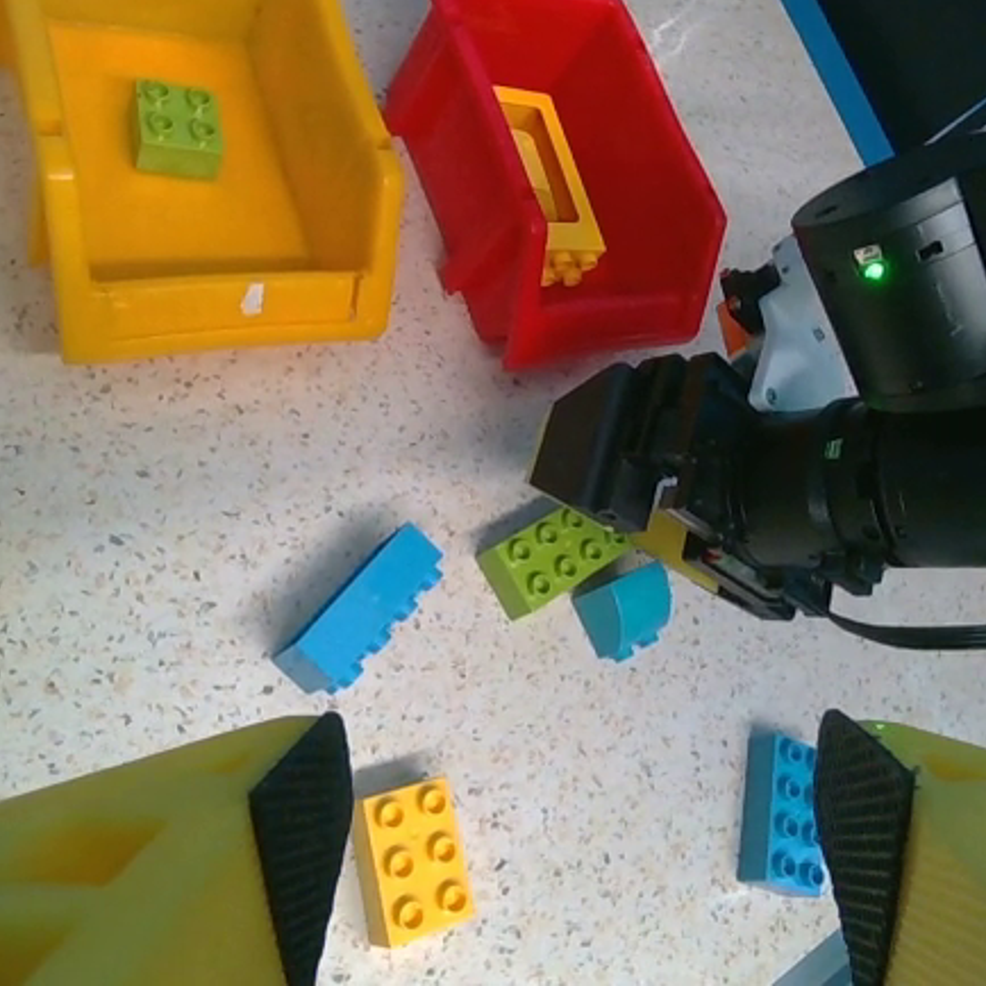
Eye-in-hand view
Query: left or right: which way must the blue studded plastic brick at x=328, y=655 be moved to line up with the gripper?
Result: right
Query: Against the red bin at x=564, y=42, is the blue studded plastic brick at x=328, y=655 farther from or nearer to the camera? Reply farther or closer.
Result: closer
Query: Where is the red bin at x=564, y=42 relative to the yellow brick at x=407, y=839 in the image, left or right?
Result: right
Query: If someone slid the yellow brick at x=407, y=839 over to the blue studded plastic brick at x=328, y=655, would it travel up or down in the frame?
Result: up
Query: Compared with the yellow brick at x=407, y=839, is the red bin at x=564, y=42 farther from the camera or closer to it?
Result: farther
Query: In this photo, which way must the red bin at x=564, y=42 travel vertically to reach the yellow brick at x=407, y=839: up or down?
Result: down
